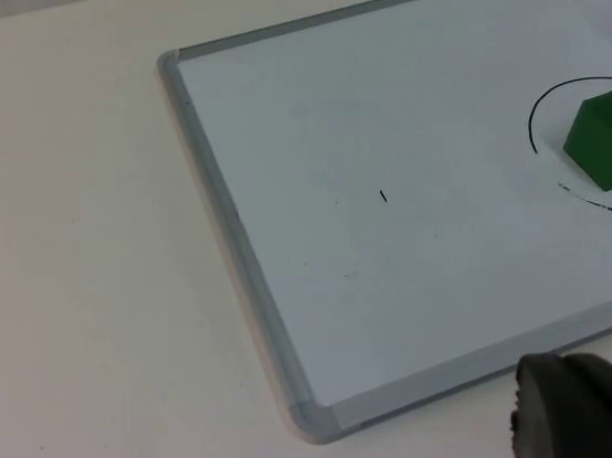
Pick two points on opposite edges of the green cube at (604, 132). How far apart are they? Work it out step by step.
True span ~ 6.9 cm
Opposite edges: (604, 94), (604, 190)
Apparent span = 190 - 94 = 96 px
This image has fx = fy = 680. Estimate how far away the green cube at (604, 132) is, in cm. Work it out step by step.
Depth = focal length * true span / apparent span = 680 * 6.9 / 96 = 48.9 cm
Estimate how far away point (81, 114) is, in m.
0.58
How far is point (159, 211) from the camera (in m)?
0.51
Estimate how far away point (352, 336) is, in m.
0.43
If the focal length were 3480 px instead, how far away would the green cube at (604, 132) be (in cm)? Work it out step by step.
Depth = focal length * true span / apparent span = 3480 * 6.9 / 96 = 250.1 cm
